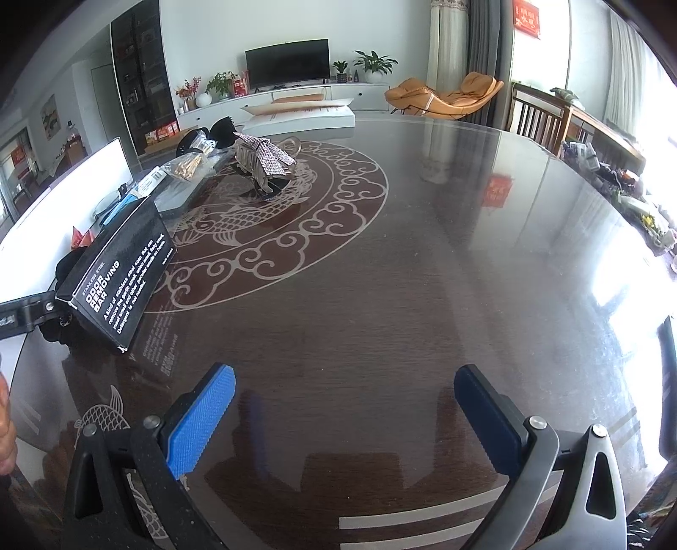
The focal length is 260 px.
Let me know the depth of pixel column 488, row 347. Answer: 12.7 cm
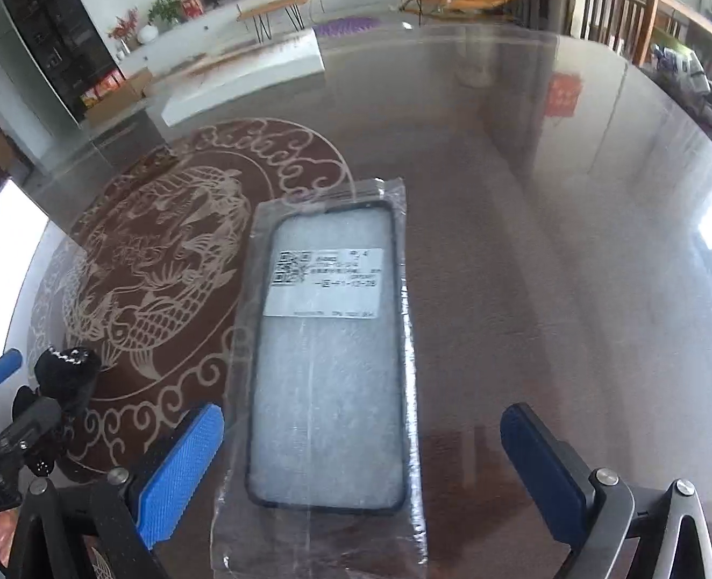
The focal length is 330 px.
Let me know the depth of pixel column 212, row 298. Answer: 18.8 cm
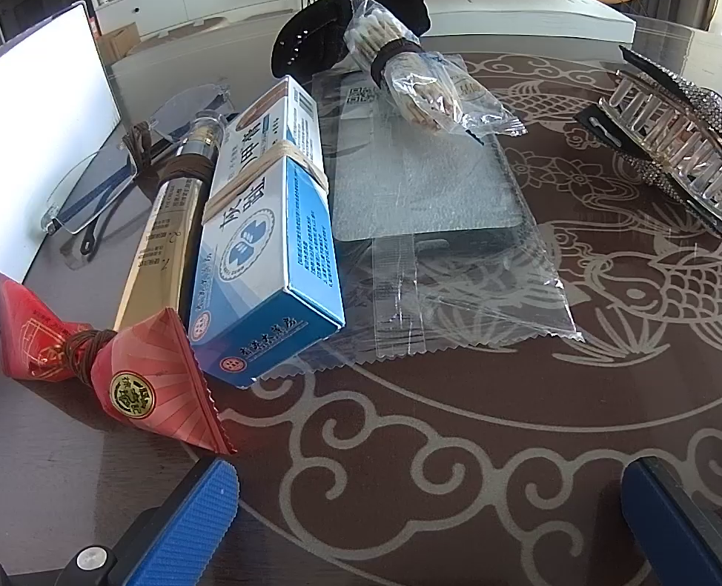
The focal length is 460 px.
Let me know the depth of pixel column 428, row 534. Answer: 10.0 cm
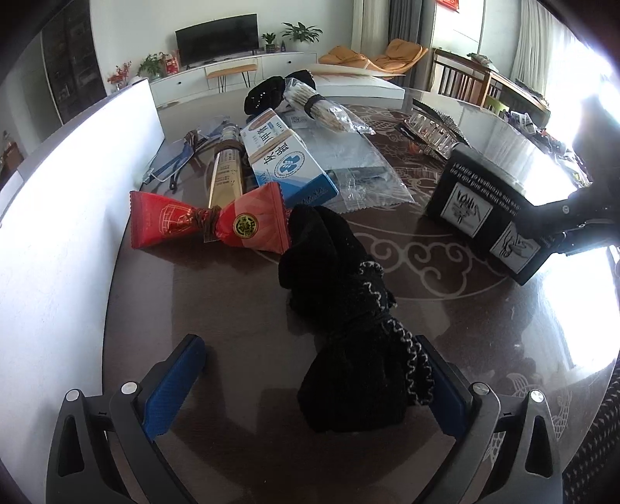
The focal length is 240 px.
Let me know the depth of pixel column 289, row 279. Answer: 9.8 cm
